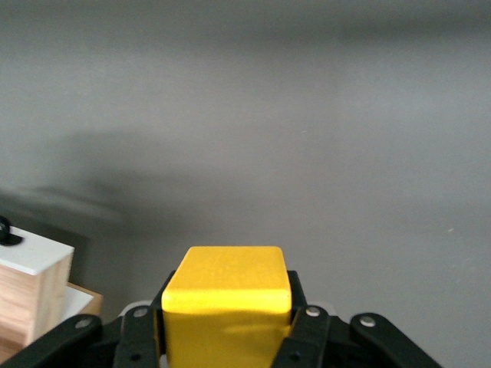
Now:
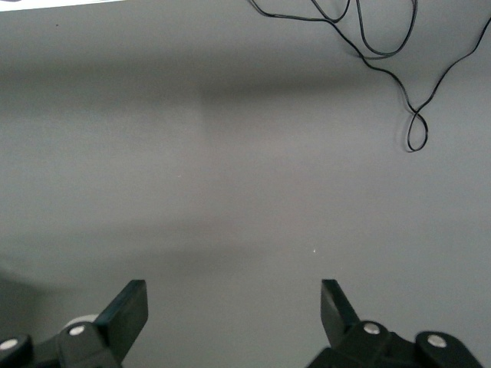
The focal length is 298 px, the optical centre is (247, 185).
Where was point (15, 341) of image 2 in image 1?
on the gripper
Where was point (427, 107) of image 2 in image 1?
out of view
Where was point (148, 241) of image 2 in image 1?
[260, 203]
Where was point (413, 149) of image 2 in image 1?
out of view
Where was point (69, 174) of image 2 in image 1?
[177, 121]
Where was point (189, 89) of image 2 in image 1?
[332, 22]
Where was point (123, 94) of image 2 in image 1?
[248, 26]
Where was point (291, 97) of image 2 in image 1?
[464, 37]
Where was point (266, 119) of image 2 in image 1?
[424, 66]
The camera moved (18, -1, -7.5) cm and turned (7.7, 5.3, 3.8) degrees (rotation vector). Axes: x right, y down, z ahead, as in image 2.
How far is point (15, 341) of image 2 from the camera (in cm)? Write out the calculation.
Match in image 1: it moves with the camera, so can't triangulate
Depth ~ 9.8 cm
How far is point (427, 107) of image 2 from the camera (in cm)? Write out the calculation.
Match in image 1: out of view, so can't triangulate
Depth ~ 56.3 cm
